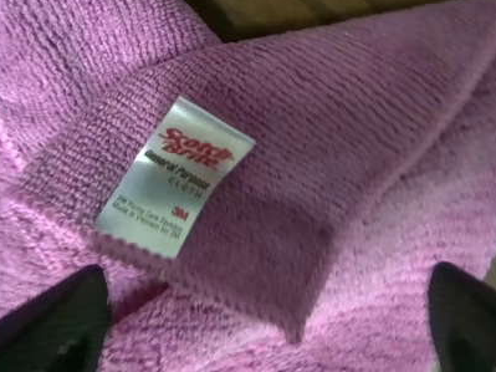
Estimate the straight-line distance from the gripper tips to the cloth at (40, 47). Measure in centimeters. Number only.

9

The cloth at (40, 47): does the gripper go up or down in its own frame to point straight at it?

up

